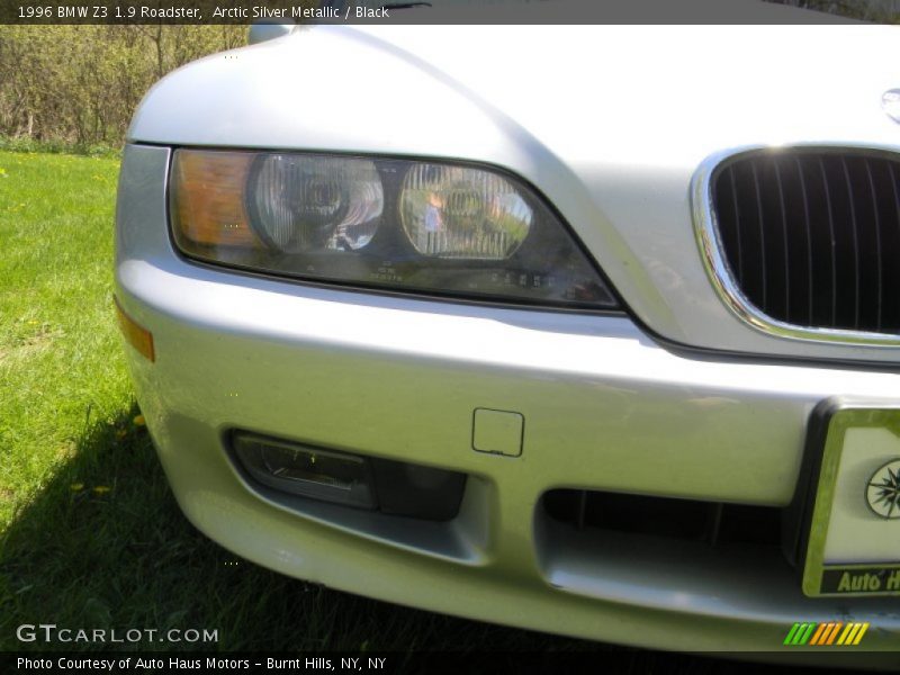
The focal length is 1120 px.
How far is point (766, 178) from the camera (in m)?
1.12
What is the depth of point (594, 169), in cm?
109.2
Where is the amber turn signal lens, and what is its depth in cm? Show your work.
Pixel: (212, 198)
Edges: (201, 151), (222, 245)
Size in pixels = sqrt((222 - 201)**2 + (245 - 151)**2) = 96 px
Real size ~ 10.4 cm
Depth = focal length * real size / size in pixels = 1120 * 10.4 / 96 = 121.3 cm
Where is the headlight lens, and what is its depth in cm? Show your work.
Pixel: (379, 227)
Edges: (170, 194), (599, 275)
Size in pixels = sqrt((599 - 170)**2 + (275 - 194)**2) = 437 px
Real size ~ 45.3 cm
Depth = focal length * real size / size in pixels = 1120 * 45.3 / 437 = 116.1 cm
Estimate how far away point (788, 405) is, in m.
1.04
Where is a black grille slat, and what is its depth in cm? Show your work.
Pixel: (878, 243)
Edges: (866, 160), (880, 329)
Size in pixels = sqrt((880 - 866)**2 + (329 - 160)**2) = 170 px
Real size ~ 17.1 cm
Depth = focal length * real size / size in pixels = 1120 * 17.1 / 170 = 112.7 cm
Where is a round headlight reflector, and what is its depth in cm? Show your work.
Pixel: (316, 203)
Edges: (250, 199), (383, 205)
Size in pixels = sqrt((383 - 250)**2 + (205 - 199)**2) = 133 px
Real size ~ 14.0 cm
Depth = focal length * real size / size in pixels = 1120 * 14.0 / 133 = 117.9 cm
